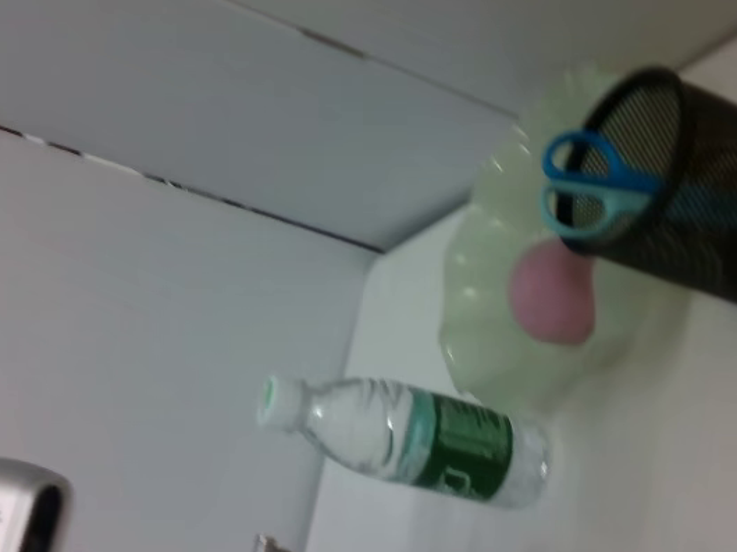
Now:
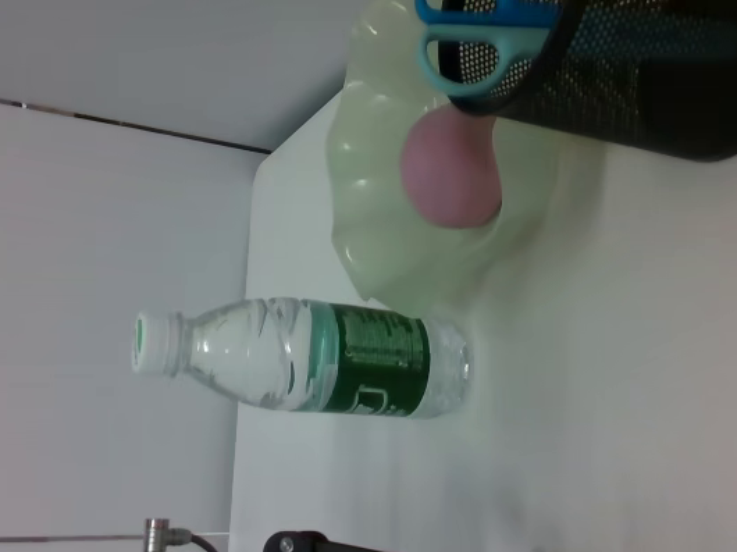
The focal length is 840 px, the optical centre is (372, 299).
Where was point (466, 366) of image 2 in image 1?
[545, 466]
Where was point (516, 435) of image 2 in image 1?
[582, 537]
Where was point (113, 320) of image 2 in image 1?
[221, 382]
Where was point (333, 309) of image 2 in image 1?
[432, 396]
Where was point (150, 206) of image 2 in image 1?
[271, 285]
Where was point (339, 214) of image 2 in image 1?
[447, 316]
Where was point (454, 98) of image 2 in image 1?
[564, 237]
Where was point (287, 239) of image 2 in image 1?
[389, 332]
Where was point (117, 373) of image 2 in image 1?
[216, 431]
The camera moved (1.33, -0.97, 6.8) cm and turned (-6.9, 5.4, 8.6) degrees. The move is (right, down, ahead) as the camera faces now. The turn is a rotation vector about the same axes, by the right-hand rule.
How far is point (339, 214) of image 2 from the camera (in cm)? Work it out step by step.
Same point in image 1: (447, 316)
Lens distortion: small
With the camera's turn undone = (447, 316) rotated by (6.9, -5.4, -8.6) degrees = (362, 209)
Shift in x = 362 - 339 = 23 px
Pixels from centre = 362 - 372 = -10 px
Depth = (focal length * move right - pixels from centre * move ahead) / shift = (840 * 1.33 - (-10) * 6.8) / 23 = (1117.2 - (-68)) / 23 = 1185.2 / 23 = 51.5 cm
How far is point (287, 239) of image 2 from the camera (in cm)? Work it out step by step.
Same point in image 1: (389, 332)
Lens distortion: small
With the camera's turn undone = (389, 332) rotated by (6.9, -5.4, -8.6) degrees = (307, 234)
Shift in x = 307 - 287 = 20 px
Pixels from centre = 307 - 372 = -65 px
Depth = (focal length * move right - pixels from centre * move ahead) / shift = (840 * 1.33 - (-65) * 6.8) / 20 = (1117.2 - (-442)) / 20 = 1559.2 / 20 = 78.0 cm
